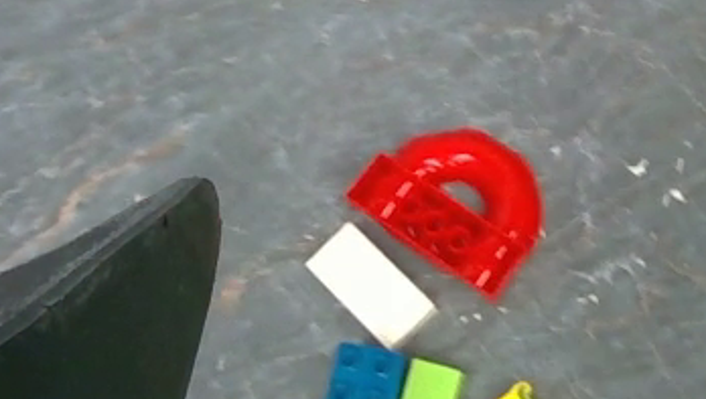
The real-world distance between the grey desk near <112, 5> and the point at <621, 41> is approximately 0.320 meters.
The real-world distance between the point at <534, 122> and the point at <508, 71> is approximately 0.036 meters.
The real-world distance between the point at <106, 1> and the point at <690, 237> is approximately 0.386 meters.
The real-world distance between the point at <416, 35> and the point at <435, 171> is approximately 0.093 meters.
